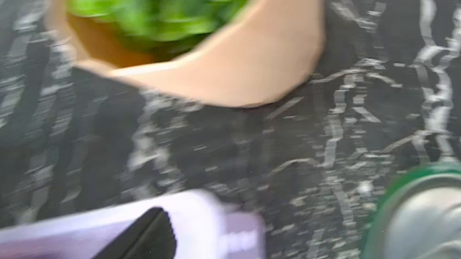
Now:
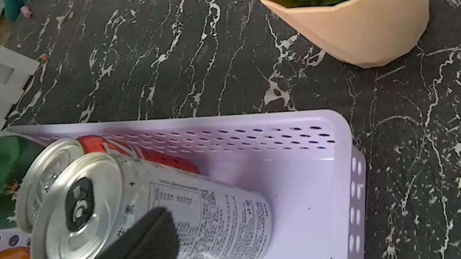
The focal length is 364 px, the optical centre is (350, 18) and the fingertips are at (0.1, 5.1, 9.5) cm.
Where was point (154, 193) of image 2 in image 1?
out of view
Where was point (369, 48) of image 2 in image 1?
[248, 90]
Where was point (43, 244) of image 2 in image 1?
out of view
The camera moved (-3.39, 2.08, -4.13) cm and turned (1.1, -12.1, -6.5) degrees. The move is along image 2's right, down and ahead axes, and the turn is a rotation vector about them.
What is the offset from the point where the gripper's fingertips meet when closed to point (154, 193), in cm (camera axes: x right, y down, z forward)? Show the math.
Match in image 1: out of view, so can't triangulate
Depth ≈ 19.3 cm
Right of the camera ≈ -10.4 cm
Down from the camera ≈ 8.7 cm
Offset = (right, down, depth) - fingertips = (-10.4, 8.7, 19.3) - (0.1, 5.1, 9.5) = (-10.5, 3.6, 9.8) cm
Is that point where the fingertips would close? no
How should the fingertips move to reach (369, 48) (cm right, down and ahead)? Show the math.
Match in image 1: (248, 90)
Lens distortion: small
Corrected for the turn = (248, 90) rotated by (-1.1, 12.1, 6.5) degrees = (319, 87)
Disparity in x = 319 - 369 = -50 px
Pixels from centre = 319 - 350 = -31 px
Depth = (focal length · move right - pixels from centre · move ahead) / disparity = (364 · (-3.39) - (-31) · (-4.13)) / (-50) = (-1233.96 - 128.03) / (-50) = -1361.99 / (-50) = 27.2 cm
Right of the camera = (x - centre x) · depth / focal length = (369 - 350) · 27.2 / 364 = 1.4 cm
Down from the camera = (y - centre y) · depth / focal length = (48 - 18) · 27.2 / 364 = 2.2 cm
Offset = (right, down, depth) - fingertips = (1.4, 2.2, 27.2) - (0.1, 5.1, 9.5) = (1.3, -2.9, 17.7) cm
Is that point where the fingertips would close? no
